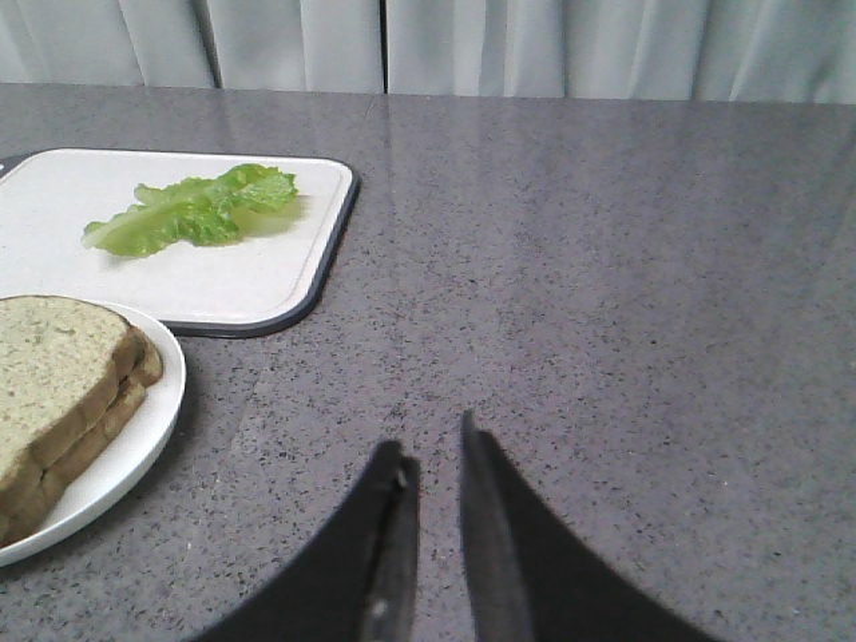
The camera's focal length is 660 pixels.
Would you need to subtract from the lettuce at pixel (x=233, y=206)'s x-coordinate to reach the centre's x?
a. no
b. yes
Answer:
a.
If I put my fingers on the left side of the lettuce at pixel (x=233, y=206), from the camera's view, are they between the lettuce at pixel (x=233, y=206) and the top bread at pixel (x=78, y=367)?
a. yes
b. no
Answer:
a.
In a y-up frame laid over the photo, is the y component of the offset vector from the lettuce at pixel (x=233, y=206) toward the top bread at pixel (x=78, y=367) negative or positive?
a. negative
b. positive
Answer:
a.
